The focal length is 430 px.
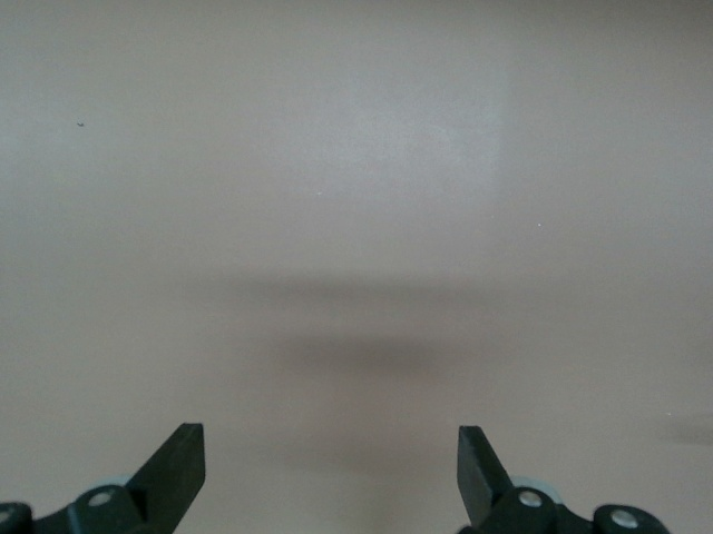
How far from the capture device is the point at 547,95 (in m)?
0.502

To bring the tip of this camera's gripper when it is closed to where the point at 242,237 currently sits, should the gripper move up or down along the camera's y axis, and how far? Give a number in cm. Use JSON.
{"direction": "up", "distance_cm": 10.6}

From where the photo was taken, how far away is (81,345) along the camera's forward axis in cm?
58.9

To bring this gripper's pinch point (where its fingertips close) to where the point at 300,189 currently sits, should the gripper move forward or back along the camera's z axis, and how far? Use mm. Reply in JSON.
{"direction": "forward", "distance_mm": 372}

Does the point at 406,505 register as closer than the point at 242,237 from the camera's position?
No

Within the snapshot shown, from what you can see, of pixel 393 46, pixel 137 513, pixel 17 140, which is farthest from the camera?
pixel 17 140

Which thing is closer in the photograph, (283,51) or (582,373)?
(283,51)

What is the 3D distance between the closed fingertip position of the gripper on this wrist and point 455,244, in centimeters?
40.8

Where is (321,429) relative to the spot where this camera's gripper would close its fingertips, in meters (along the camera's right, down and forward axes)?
(-0.043, 0.156, 0.430)

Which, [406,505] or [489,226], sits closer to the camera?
[489,226]

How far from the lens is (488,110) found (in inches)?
20.02

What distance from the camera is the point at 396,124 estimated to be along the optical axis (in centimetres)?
51.7

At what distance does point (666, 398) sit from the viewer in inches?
22.16

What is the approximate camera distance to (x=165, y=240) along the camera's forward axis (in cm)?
55.6

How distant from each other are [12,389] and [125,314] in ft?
0.686

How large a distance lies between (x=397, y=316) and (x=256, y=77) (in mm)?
341

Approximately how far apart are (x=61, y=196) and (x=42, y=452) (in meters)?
0.375

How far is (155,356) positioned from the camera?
0.587 m

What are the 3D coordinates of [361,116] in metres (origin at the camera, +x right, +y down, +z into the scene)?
(0.002, -0.187, 0.517)

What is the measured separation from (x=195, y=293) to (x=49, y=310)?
208 mm

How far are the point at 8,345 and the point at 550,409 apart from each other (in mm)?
747

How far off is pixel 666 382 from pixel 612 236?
0.691 feet

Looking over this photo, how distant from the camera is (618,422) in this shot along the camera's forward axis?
1.876 ft

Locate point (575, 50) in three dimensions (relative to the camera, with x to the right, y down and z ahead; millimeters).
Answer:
(248, -255, 492)

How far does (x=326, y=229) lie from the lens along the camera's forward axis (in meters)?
0.544

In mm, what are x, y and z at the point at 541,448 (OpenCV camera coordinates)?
(248, 241, 584)

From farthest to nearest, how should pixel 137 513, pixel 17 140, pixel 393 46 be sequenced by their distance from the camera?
pixel 17 140 → pixel 393 46 → pixel 137 513
